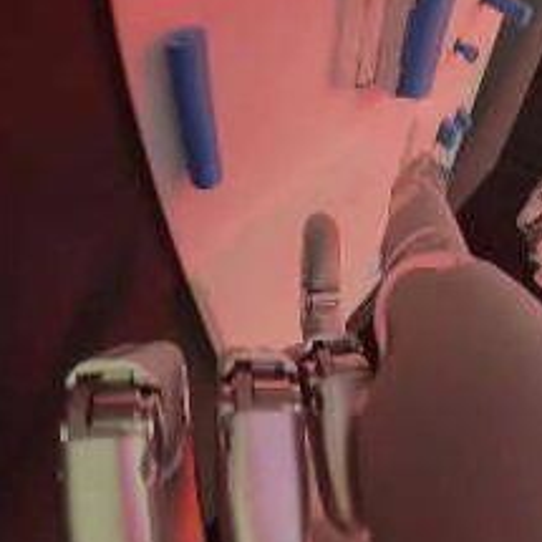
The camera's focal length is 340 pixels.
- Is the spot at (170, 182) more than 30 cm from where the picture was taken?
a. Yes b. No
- b
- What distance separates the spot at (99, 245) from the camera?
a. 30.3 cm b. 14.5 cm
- b
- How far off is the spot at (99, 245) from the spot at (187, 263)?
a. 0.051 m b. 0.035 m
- a
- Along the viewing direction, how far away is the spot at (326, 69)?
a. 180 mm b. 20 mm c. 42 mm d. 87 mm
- a
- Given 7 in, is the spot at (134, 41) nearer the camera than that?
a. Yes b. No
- a
